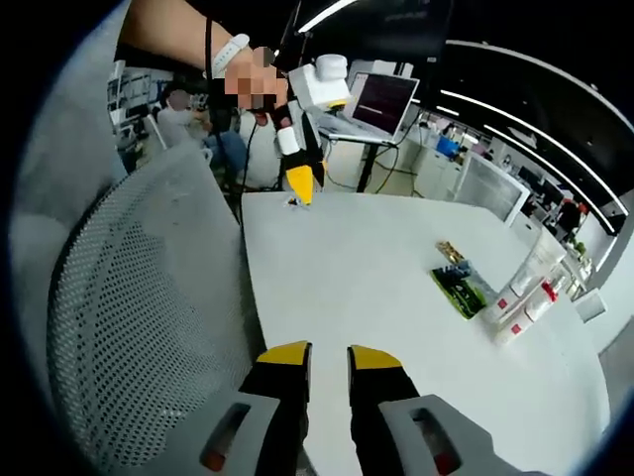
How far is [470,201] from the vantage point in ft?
3.44

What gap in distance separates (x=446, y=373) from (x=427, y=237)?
308mm

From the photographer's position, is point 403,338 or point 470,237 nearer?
point 403,338

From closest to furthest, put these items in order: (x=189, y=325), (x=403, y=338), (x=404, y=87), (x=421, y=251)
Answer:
1. (x=189, y=325)
2. (x=403, y=338)
3. (x=421, y=251)
4. (x=404, y=87)

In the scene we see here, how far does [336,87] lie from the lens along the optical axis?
0.660ft

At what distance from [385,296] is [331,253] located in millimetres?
105

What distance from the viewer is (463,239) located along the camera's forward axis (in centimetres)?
48.7

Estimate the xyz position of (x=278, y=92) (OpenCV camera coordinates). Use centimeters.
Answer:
(-6.3, -19.0, 19.9)

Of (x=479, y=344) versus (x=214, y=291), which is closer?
(x=214, y=291)

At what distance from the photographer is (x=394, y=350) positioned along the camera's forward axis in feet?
0.71

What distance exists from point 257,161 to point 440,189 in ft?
7.04

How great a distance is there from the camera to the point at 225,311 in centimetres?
18.9

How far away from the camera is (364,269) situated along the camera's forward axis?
0.31 meters

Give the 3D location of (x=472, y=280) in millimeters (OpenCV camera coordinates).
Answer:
(284, 64, 347)

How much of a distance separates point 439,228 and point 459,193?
844 millimetres

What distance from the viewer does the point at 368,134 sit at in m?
0.59

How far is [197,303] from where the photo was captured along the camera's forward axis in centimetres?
15.0

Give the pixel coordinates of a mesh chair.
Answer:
[139,337]
